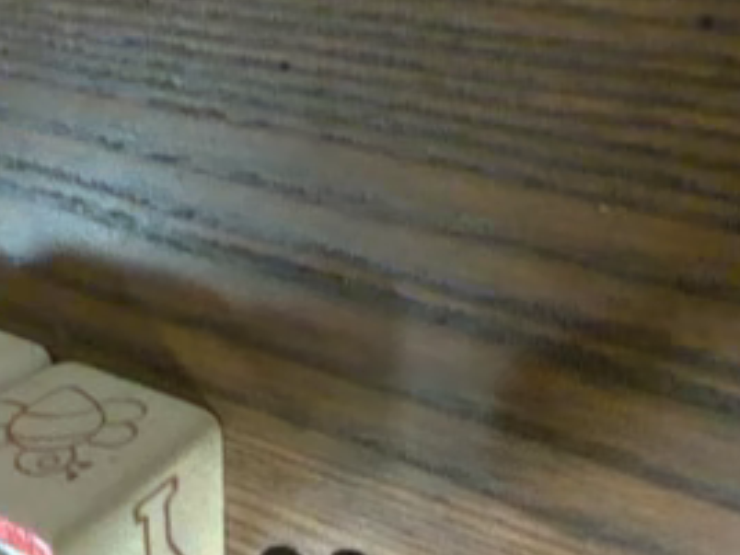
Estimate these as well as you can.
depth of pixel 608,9 ~8.1 cm
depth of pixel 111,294 ~12.2 cm
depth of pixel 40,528 ~9.6 cm
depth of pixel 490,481 ~10.3 cm
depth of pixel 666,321 ~8.8 cm
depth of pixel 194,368 ~11.9 cm
